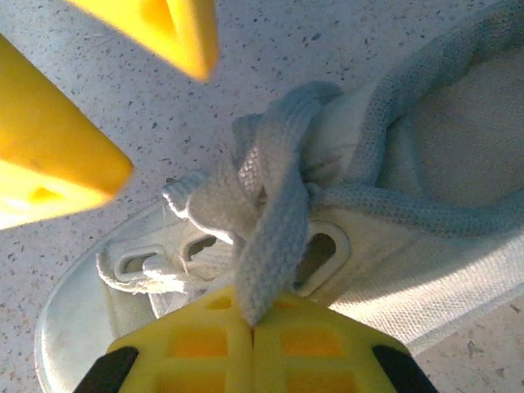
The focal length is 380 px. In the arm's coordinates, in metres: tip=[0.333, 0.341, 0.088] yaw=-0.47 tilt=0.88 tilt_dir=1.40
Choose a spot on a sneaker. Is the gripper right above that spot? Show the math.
Sneaker: pixel (394, 200)
Spot straight below the gripper: (315, 307)
Gap right in the picture ≈ 0.036 m
Gap up in the picture ≈ 0.023 m
Picture right, in the arm's axes = (cos(yaw), sin(yaw)) = (cos(-0.47), sin(-0.47)) = (0.892, -0.453)
Picture up, in the arm's axes = (-sin(yaw), cos(yaw)) = (0.453, 0.892)
Move = gap right × picture right + gap up × picture up = 0.036 × (0.892, -0.453) + 0.023 × (0.453, 0.892) = (0.043, 0.004) m
Goal = tip + move = (0.333, 0.341) + (0.043, 0.004) = (0.376, 0.345) m
Length of the move = √(0.043² + 0.004²) = 0.043 m
Lined up (within 0.02 m)? 0.043 ≥ 0.02, so no
